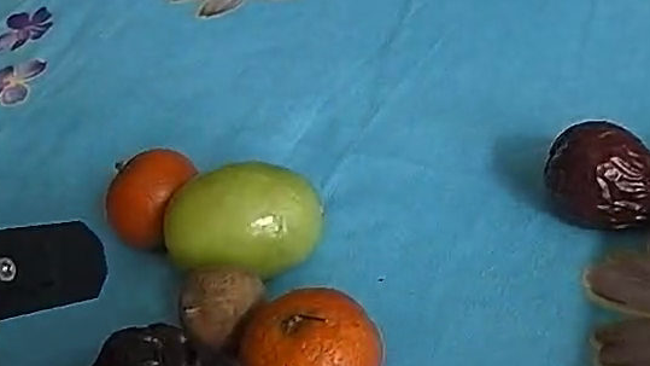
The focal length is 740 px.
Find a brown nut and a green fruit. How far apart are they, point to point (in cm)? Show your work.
Brown nut: at (603, 178), depth ≈ 21.8 cm
Green fruit: at (235, 216), depth ≈ 21.9 cm
Gap across the image ≈ 11.2 cm
Depth gap = 21.9 − 21.8 = 0.1 cm
Distance = √(gap across the image² + depth gap²) = √(11.2² + 0.1²) = 11.2 cm
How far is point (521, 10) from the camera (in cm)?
32.9
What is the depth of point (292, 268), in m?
0.234
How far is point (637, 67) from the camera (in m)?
0.290
